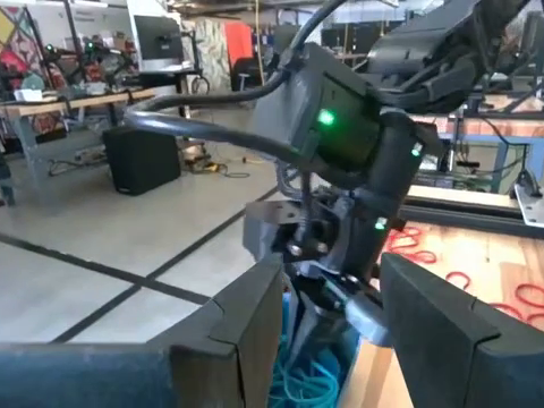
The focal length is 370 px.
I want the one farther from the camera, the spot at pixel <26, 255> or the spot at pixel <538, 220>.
the spot at pixel <26, 255>
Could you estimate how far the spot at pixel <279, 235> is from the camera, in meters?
about 0.23 meters
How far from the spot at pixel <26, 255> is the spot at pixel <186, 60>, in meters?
about 3.00 meters
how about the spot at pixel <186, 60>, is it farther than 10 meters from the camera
no
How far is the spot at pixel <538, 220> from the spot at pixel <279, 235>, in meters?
about 0.51 meters
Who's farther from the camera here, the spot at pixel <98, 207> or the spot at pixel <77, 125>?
the spot at pixel <77, 125>
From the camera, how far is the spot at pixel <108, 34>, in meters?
about 4.57 meters
